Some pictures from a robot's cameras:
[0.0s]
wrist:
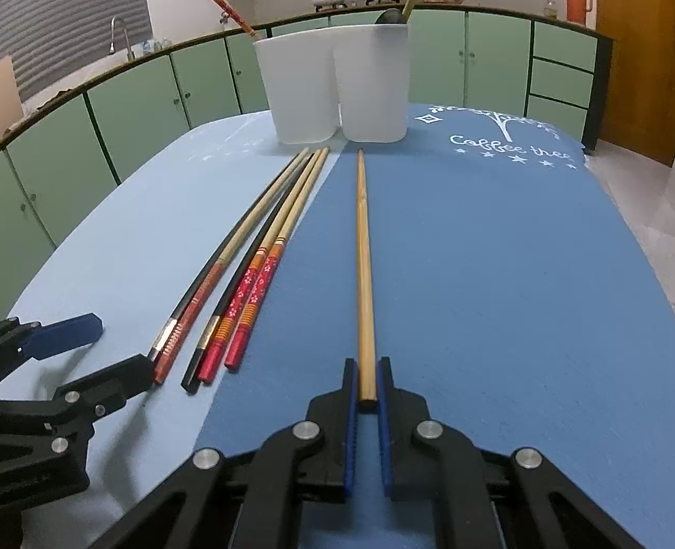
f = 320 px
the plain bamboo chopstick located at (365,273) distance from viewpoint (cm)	16.4
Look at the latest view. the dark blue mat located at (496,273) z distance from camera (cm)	15.7
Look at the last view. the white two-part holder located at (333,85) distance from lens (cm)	27.9
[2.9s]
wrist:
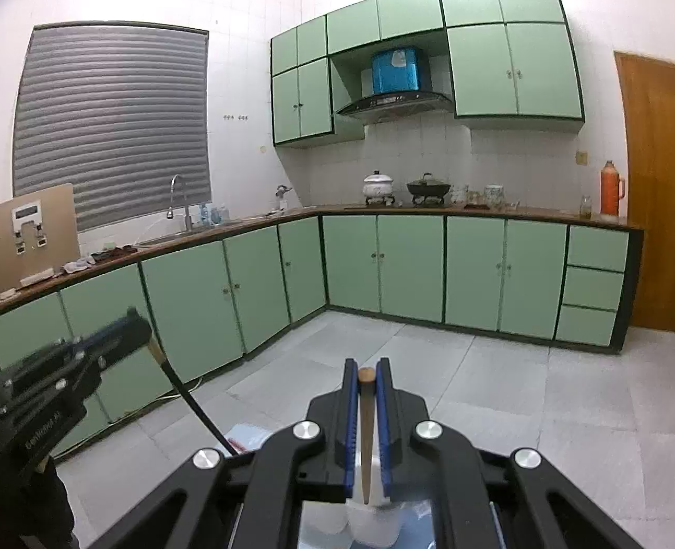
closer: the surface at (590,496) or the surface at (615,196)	surface at (590,496)
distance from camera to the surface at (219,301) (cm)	167.8
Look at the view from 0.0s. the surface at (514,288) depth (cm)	14.8
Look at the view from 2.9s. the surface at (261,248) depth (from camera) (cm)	191.5
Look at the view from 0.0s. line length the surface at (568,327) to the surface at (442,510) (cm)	12.1
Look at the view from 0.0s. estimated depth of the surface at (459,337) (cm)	13.3
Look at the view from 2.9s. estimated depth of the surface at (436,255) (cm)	190.8
